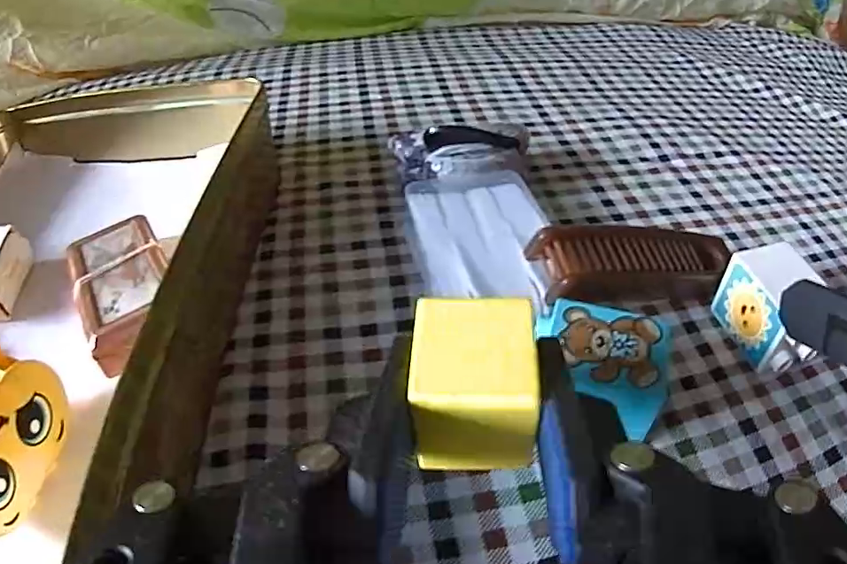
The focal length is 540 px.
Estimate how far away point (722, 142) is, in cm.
32.4
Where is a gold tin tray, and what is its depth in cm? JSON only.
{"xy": [198, 233], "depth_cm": 16.3}
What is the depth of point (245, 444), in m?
0.151
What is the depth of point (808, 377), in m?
0.177
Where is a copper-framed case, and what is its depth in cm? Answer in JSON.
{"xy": [116, 286], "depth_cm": 17.0}
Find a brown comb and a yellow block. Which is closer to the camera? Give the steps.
Brown comb: pixel (624, 255), depth ~ 18.8 cm
Yellow block: pixel (475, 381), depth ~ 9.9 cm
Compare the depths: 9.9 < 18.8
Closer: yellow block
